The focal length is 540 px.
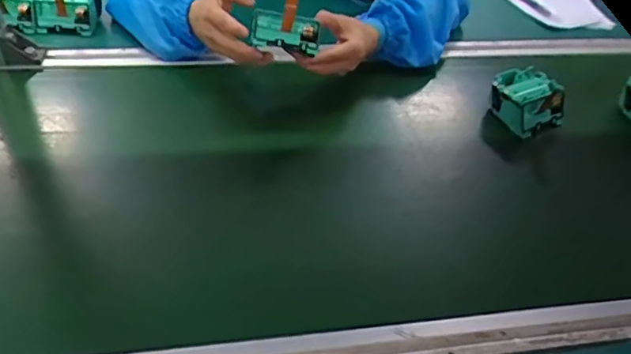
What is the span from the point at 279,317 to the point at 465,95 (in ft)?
1.20

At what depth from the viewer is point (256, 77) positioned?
67.1 centimetres

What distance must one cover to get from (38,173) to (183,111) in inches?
6.96

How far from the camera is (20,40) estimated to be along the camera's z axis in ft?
2.22

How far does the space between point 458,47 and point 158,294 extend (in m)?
0.50

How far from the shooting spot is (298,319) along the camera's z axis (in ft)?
2.10

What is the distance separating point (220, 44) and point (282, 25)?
77 mm

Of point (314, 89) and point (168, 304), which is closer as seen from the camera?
point (168, 304)

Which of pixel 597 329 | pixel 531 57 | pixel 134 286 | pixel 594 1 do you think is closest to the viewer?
pixel 597 329

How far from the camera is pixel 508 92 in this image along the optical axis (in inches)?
24.65

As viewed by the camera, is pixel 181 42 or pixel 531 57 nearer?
pixel 181 42

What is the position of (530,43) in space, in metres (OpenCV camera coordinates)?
(0.307, -0.191, 0.769)

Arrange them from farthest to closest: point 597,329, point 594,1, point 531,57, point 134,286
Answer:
point 594,1 > point 531,57 > point 134,286 > point 597,329

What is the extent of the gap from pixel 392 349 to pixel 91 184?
1.173 ft

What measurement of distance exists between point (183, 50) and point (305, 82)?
6.42 inches

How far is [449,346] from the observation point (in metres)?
0.43

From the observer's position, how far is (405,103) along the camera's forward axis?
2.147 ft

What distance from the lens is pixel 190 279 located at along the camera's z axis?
59.8 cm

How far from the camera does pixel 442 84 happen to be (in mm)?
689

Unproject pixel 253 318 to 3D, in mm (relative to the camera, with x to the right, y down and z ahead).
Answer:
(-71, 163, 618)

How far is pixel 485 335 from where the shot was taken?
0.43 m

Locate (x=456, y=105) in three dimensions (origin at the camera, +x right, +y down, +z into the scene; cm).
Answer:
(17.5, -8.9, 67.1)

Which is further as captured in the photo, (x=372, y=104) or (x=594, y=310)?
(x=372, y=104)
